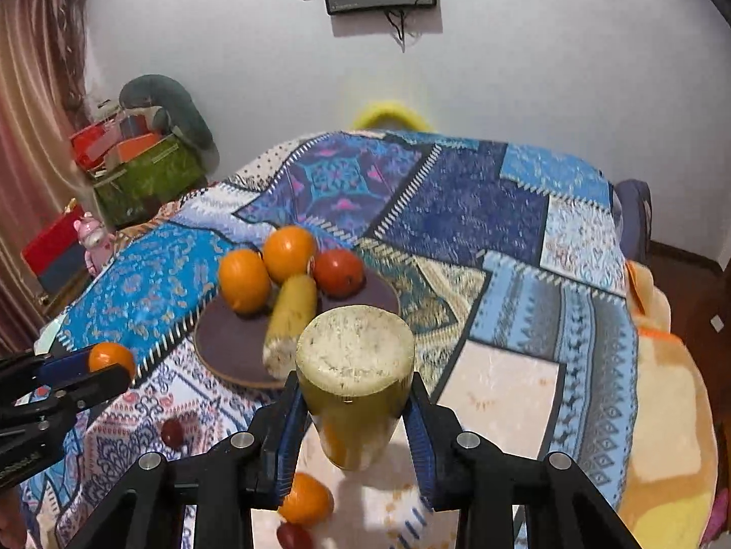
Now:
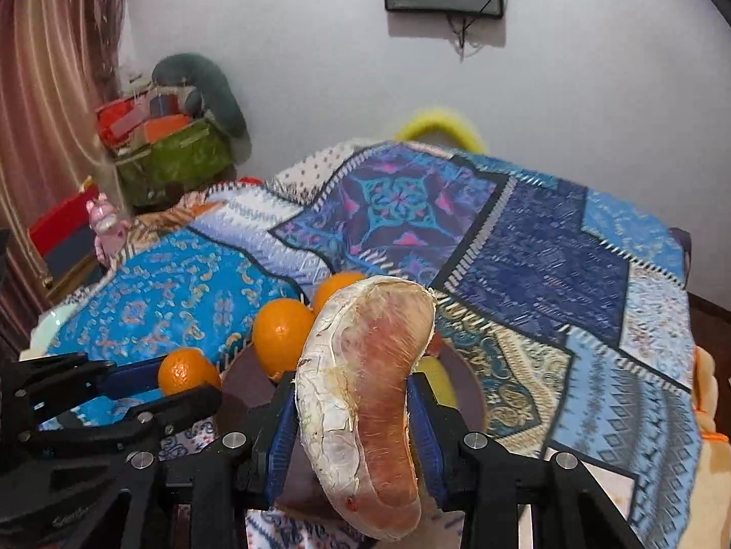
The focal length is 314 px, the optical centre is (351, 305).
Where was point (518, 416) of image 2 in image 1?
[435, 319]
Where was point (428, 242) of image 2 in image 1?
[360, 204]
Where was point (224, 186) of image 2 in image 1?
[197, 192]
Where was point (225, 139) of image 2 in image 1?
[194, 151]
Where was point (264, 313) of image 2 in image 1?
[225, 260]
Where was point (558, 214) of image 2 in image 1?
[478, 168]
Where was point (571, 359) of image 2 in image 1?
[488, 276]
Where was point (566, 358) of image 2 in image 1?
[482, 275]
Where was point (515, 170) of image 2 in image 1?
[440, 139]
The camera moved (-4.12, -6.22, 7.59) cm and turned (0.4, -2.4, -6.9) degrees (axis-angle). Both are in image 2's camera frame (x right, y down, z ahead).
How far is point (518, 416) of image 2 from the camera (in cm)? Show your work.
Same point in image 1: (435, 319)
Lens distortion: too large to triangulate
Depth by eye ~ 20.8 cm
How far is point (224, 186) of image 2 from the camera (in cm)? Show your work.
Same point in image 1: (197, 192)
Lens distortion: too large to triangulate
Depth by eye ~ 76.8 cm
